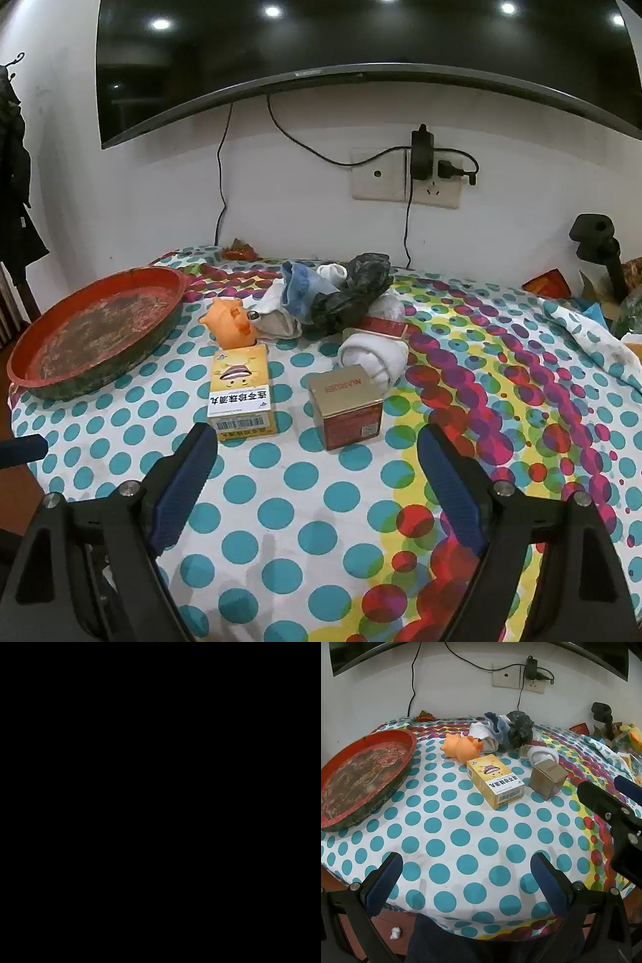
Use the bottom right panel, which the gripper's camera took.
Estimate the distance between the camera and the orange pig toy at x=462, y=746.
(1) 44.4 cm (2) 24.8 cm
(2)
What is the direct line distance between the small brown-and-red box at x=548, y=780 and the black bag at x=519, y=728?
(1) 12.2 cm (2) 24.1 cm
(1)
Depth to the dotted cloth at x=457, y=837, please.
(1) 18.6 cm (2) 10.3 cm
(1)
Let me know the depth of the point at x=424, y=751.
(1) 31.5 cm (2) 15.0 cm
(1)
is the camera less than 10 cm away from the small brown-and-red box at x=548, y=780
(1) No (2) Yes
(1)
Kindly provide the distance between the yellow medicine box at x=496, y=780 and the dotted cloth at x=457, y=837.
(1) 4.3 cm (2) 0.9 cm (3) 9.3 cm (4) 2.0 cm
(3)
